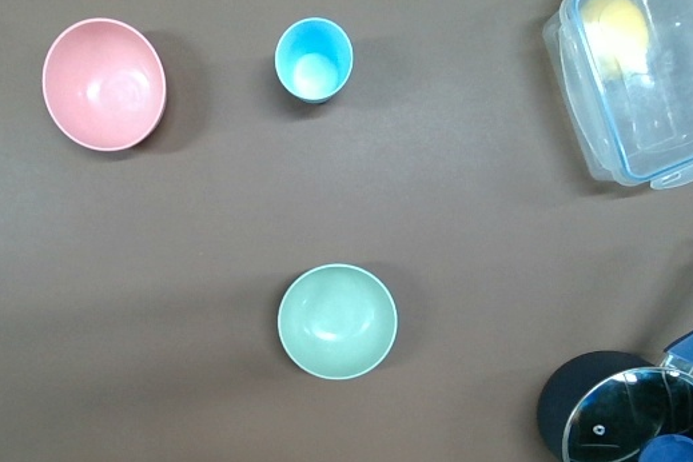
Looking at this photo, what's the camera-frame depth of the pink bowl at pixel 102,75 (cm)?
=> 58.1 centimeters
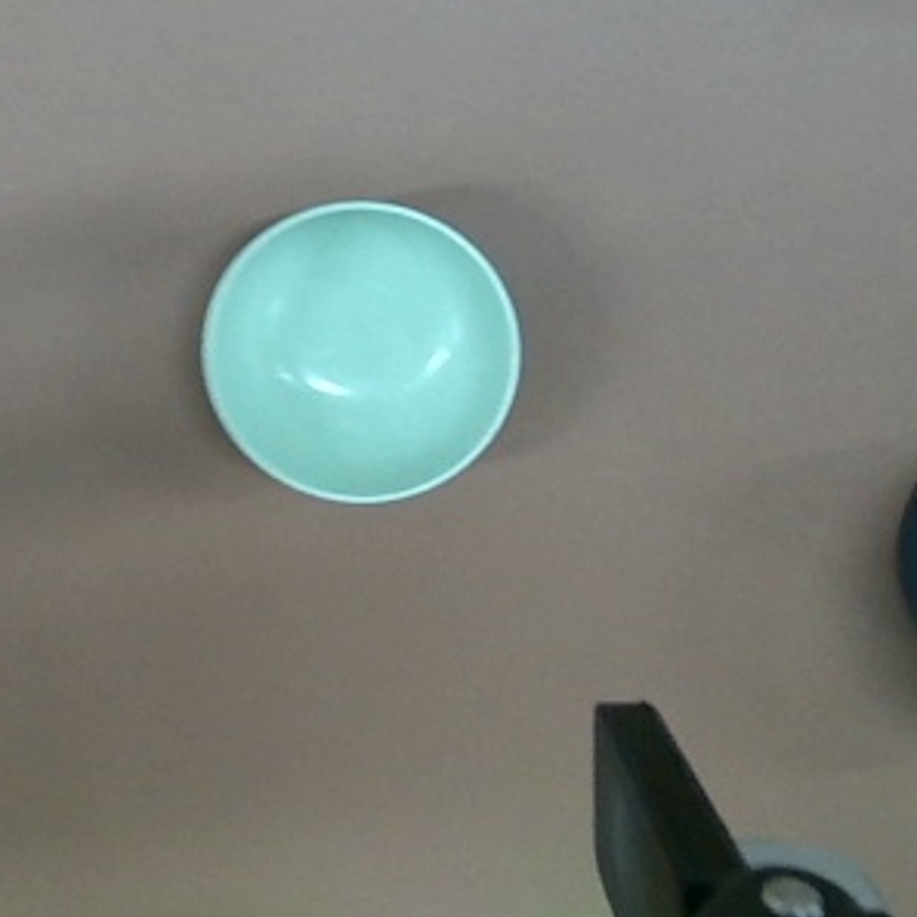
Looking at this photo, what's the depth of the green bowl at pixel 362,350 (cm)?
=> 56.2 centimeters
